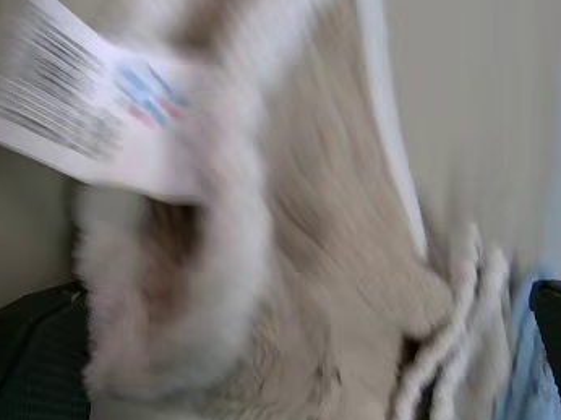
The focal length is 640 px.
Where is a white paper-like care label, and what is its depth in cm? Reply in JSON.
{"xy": [99, 109], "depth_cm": 8.8}
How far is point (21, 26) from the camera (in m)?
0.079
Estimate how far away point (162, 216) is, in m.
0.098
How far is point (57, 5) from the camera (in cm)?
8.2
